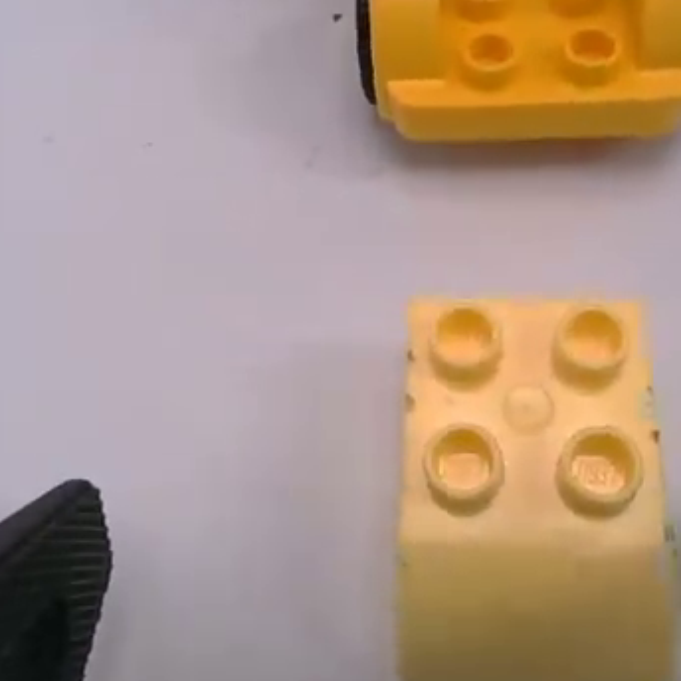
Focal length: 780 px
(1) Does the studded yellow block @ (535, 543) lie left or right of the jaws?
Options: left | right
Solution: right
